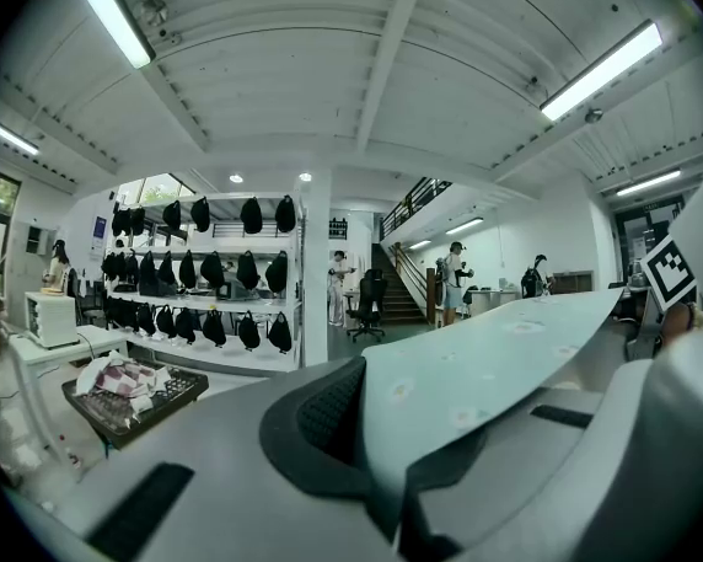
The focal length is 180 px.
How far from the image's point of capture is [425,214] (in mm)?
3969

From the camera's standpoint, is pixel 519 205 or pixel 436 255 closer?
pixel 519 205

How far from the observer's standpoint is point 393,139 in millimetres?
1766

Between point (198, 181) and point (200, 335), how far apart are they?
212.24 inches

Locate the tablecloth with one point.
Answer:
(482, 370)

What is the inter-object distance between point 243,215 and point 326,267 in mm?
872

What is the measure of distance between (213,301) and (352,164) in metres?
1.968

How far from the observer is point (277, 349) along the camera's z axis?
146.4cm

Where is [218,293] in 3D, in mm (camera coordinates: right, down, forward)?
(-1200, 124, 1488)

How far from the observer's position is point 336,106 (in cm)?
134.1

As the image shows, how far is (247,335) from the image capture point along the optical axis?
1134mm

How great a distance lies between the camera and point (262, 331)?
2484 millimetres

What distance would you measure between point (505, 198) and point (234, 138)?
4534 mm

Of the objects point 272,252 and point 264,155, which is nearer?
point 272,252

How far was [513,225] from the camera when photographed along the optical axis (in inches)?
112.03

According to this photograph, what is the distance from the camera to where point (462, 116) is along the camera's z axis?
128.1 centimetres

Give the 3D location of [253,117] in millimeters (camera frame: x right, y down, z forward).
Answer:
(-1023, -1643, 1378)

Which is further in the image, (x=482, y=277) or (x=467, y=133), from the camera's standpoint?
(x=482, y=277)
